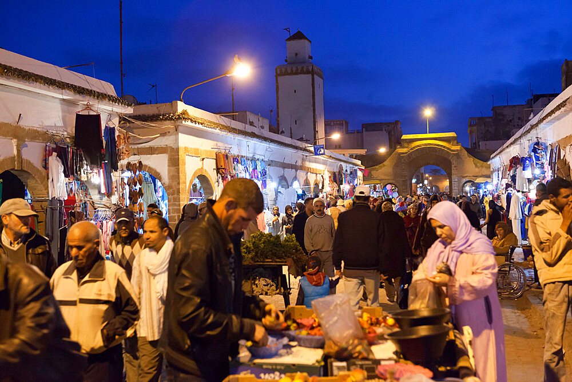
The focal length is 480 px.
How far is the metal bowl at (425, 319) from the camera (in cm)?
286.5
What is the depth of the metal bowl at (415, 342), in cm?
259.0
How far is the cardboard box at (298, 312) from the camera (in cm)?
356.4
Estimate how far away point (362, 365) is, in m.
2.557
